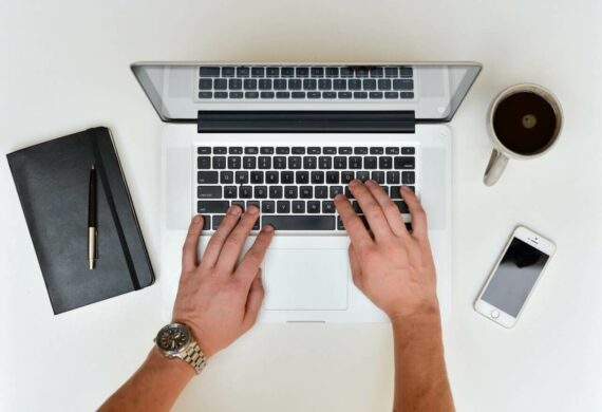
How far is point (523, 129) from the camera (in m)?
0.730
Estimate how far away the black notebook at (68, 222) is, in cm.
81.3
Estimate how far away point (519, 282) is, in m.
0.800
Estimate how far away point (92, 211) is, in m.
0.802
